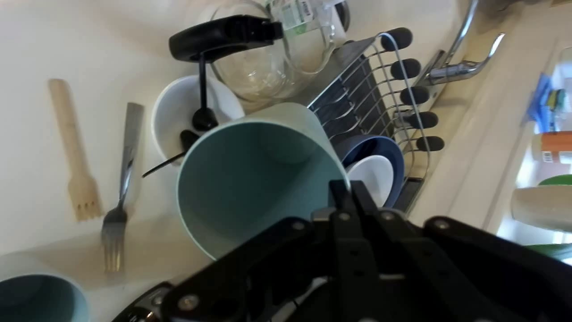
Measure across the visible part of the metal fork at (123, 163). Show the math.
Actual size ≈ 20.3 cm
Edges: (109, 271), (131, 103)
Apparent size = sqrt((131 - 109)^2 + (271 - 103)^2) = 169 px
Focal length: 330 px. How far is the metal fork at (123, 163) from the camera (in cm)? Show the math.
Distance = focal length * actual size / apparent size = 330 * 20.3 / 169 = 39.6 cm
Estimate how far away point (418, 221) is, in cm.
67.9
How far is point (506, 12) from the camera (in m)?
1.227
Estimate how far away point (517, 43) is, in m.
1.028
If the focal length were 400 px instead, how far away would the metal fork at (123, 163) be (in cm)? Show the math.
Distance = focal length * actual size / apparent size = 400 * 20.3 / 169 = 48.0 cm
